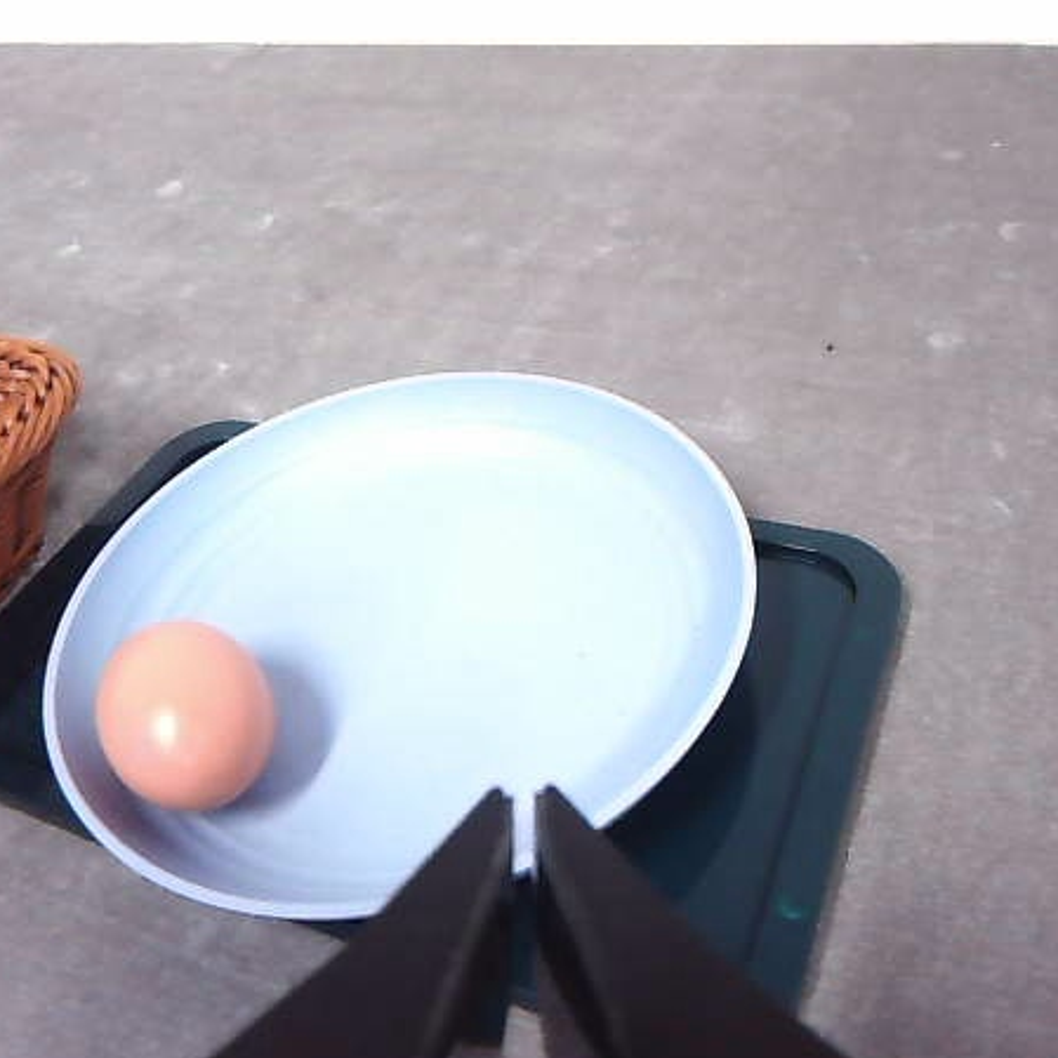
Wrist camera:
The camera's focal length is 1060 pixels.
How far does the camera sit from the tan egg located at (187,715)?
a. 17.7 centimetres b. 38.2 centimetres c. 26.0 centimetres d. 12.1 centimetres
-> c
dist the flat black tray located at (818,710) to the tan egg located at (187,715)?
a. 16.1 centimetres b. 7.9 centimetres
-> a
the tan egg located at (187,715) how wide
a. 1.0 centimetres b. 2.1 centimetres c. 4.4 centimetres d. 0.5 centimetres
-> c
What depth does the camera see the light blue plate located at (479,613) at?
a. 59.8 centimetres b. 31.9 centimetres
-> b
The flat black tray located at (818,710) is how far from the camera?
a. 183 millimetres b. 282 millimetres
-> b
